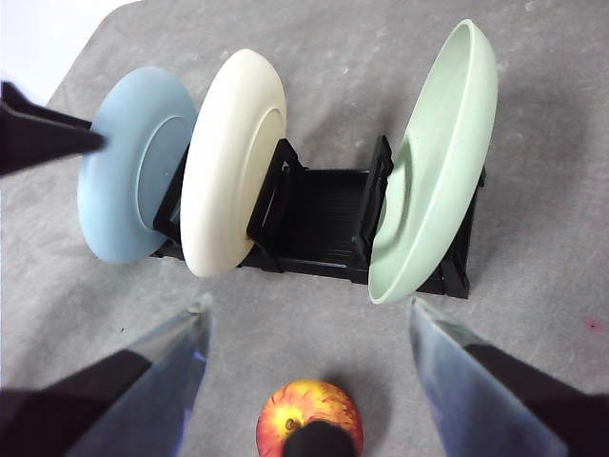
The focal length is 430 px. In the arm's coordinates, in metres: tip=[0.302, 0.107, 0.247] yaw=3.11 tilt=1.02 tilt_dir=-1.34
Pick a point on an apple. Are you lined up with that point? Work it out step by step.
Apple: pixel (303, 402)
Going straight down, the gripper lands at: (430, 433)
Error right in the image ≈ -0.073 m
Error up in the image ≈ 0.014 m
Image right, in the arm's axes = (cos(yaw), sin(yaw)) = (cos(3.11), sin(3.11)) = (-1.000, 0.032)
Image up, in the arm's axes = (-sin(yaw), cos(yaw)) = (-0.032, -1.000)
Move = error right × image right + error up × image up = -0.073 × (-1.000, 0.032) + 0.014 × (-0.032, -1.000) = (0.073, -0.016) m
New position = tip + move = (0.302, 0.107) + (0.073, -0.016) = (0.375, 0.091) m
Distance to move = √(0.073² + (-0.016)²) = 0.075 m
Lined up (within 0.02 m)? 0.075 ≥ 0.02, so no
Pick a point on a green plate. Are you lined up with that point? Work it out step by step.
Green plate: pixel (466, 76)
Going straight down, the gripper lands at: (430, 433)
Error right in the image ≈ 0.068 m
Error up in the image ≈ 0.131 m
Image right, in the arm's axes = (cos(yaw), sin(yaw)) = (cos(3.11), sin(3.11)) = (-1.000, 0.032)
Image up, in the arm's axes = (-sin(yaw), cos(yaw)) = (-0.032, -1.000)
Move = error right × image right + error up × image up = 0.068 × (-1.000, 0.032) + 0.131 × (-0.032, -1.000) = (-0.072, -0.129) m
New position = tip + move = (0.302, 0.107) + (-0.072, -0.129) = (0.230, -0.022) m
Distance to move = √((-0.072)² + (-0.129)²) = 0.148 m
Lined up (within 0.02 m)? 0.148 ≥ 0.02, so no
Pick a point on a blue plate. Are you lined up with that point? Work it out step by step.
Blue plate: pixel (147, 116)
Going straight down, the gripper lands at: (430, 433)
Error right in the image ≈ -0.181 m
Error up in the image ≈ 0.233 m
Image right, in the arm's axes = (cos(yaw), sin(yaw)) = (cos(3.11), sin(3.11)) = (-1.000, 0.032)
Image up, in the arm's axes = (-sin(yaw), cos(yaw)) = (-0.032, -1.000)
Move = error right × image right + error up × image up = -0.181 × (-1.000, 0.032) + 0.233 × (-0.032, -1.000) = (0.174, -0.239) m
New position = tip + move = (0.302, 0.107) + (0.174, -0.239) = (0.476, -0.132) m
Distance to move = √(0.174² + (-0.239)²) = 0.296 m
Lined up (within 0.02 m)? 0.296 ≥ 0.02, so no
